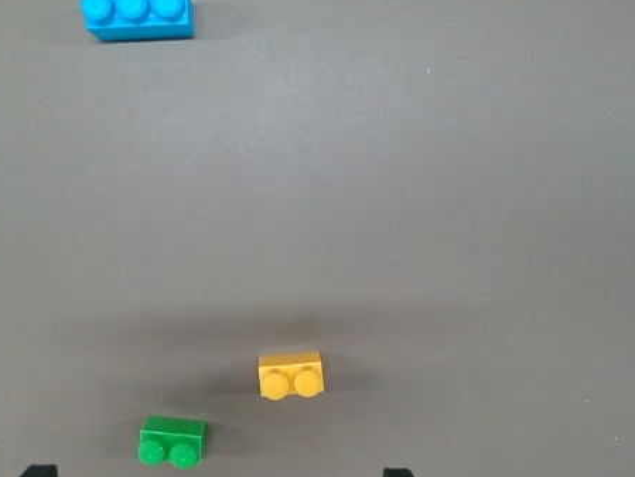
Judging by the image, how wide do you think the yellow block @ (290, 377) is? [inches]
Approximately 1.6 in.

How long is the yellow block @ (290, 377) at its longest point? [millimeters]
Somewhere around 62 mm.

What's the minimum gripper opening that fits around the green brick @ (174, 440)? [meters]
It measures about 0.064 m.

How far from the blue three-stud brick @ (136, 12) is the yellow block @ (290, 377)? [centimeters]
Somewhere around 36.2 cm.

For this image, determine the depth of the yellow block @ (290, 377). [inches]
It's roughly 21.2 in from the lens.

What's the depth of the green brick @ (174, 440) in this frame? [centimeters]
Close to 53.1 cm.

